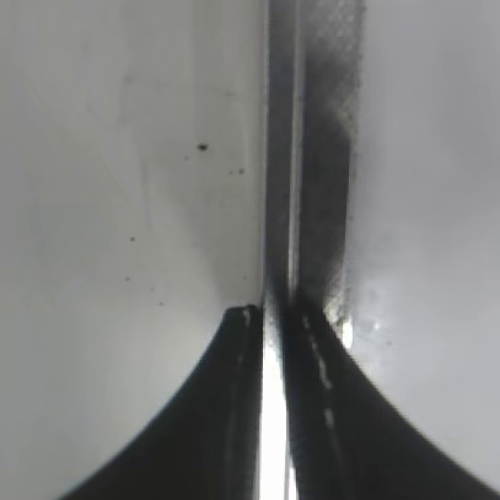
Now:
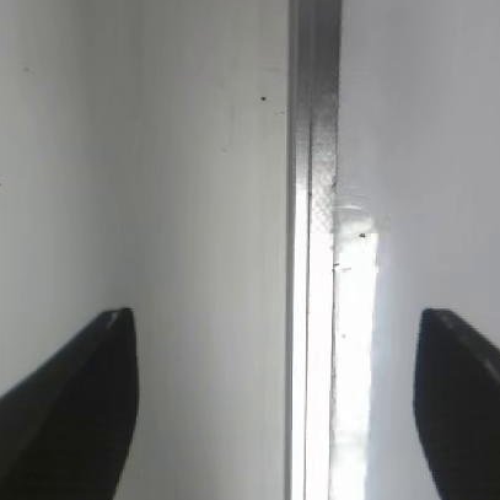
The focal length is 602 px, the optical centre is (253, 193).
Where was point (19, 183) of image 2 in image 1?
out of view
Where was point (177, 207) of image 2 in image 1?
[51, 338]
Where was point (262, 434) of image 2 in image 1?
out of view
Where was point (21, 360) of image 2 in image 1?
out of view
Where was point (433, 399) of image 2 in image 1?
on the gripper
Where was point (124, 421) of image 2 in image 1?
on the gripper
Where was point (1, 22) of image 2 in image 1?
out of view
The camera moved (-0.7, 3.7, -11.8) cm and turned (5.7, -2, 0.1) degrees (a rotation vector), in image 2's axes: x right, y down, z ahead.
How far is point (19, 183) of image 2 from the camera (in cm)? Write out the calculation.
In image 1: out of view, so can't triangulate
Depth by eye: about 23.9 cm
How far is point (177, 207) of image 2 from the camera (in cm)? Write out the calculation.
In image 1: (51, 338)
Lens distortion: small
Corrected for the turn = (51, 338) rotated by (-5.7, 2, -0.1) degrees = (69, 401)
Parallax in y = 401 - 207 = 194 px
Pixels from centre = 401 - 193 = 208 px
Depth = (focal length * move down - pixels from centre * move ahead) / parallax = (602 * 3.7 - 208 * (-11.8)) / 194 = (2227.4 - (-2454.4)) / 194 = 4681.8 / 194 = 24.1 cm
